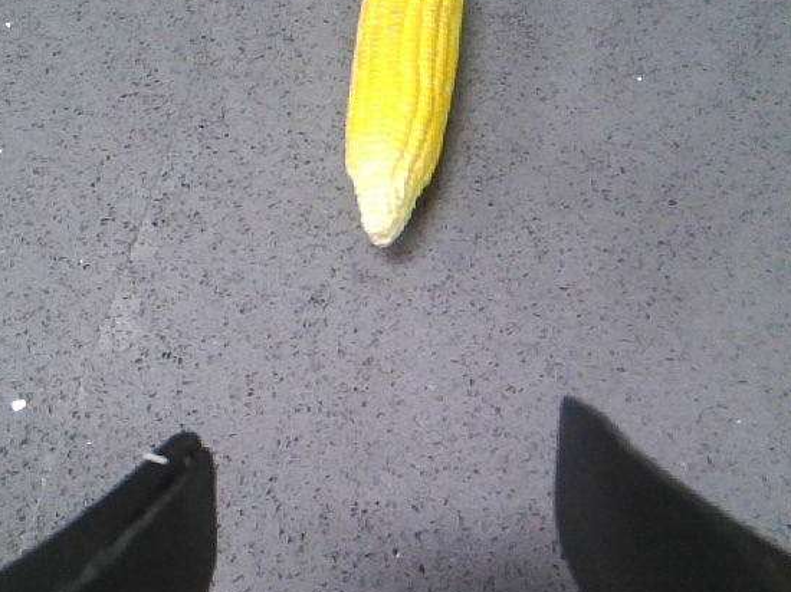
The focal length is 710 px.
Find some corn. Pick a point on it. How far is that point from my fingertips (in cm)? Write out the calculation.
Where the fingertips would meet: pixel (394, 479), depth ≈ 11.7 cm
Corn: pixel (404, 61), depth ≈ 31.0 cm
Ahead = object depth − fingertip depth = 31.0 − 11.7 = 19.3 cm
Right of the fingertips ≈ 0.9 cm
Down from the fingertips ≈ -13.0 cm
Total distance = √(ahead² + right² + down²) = √(19.3² + 0.9² + (-13.0)²) = 23.3 cm
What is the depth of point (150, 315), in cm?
29.2
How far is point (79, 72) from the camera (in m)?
0.36
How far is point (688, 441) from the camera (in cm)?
26.8
